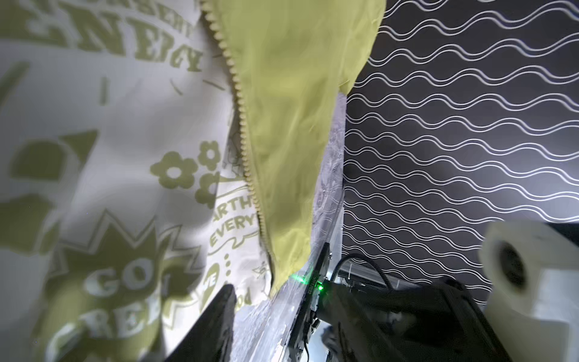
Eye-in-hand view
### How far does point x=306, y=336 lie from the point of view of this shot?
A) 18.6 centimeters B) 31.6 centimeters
B)

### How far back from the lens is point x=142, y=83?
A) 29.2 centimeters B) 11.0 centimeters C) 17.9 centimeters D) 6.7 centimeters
D)

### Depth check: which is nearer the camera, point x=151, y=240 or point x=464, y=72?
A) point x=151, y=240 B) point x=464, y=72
A)

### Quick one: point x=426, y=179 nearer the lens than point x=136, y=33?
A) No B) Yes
A)

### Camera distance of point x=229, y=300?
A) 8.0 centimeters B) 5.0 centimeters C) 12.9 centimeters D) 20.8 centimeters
A)

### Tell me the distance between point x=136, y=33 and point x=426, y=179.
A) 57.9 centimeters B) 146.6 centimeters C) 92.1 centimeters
A)

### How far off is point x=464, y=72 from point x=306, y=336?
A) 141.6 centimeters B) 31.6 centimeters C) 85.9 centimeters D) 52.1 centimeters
D)

